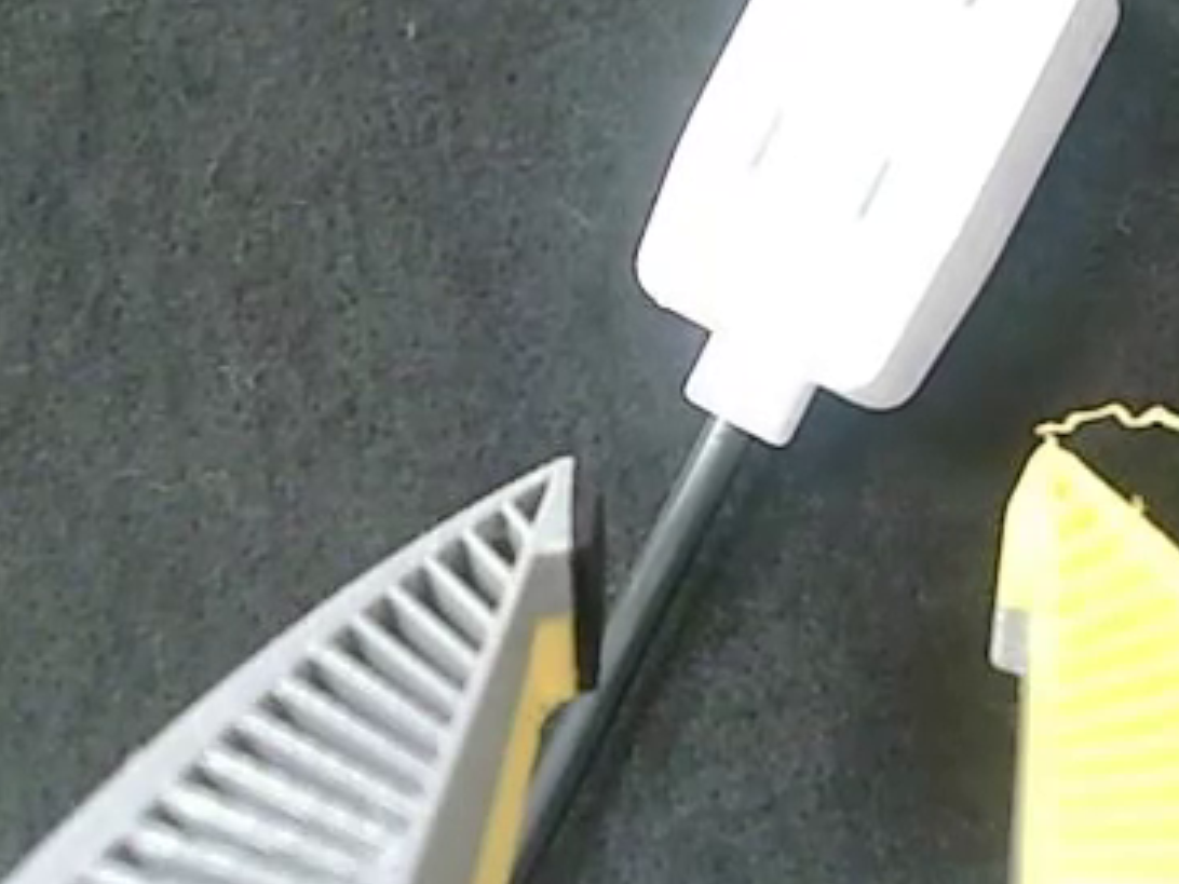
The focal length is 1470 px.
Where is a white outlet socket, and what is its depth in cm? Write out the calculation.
Pixel: (876, 160)
Edge pixels: (724, 52), (1025, 203)
Span in pixels = √((1025 - 724)² + (203 - 52)²) = 337 px
Real span ≈ 3.2 cm
Distance from the camera = focal length × real span / span in pixels = 1470 × 3.2 / 337 = 14.0 cm
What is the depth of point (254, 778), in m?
0.09
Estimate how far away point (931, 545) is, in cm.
14.6
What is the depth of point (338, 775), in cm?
9.2
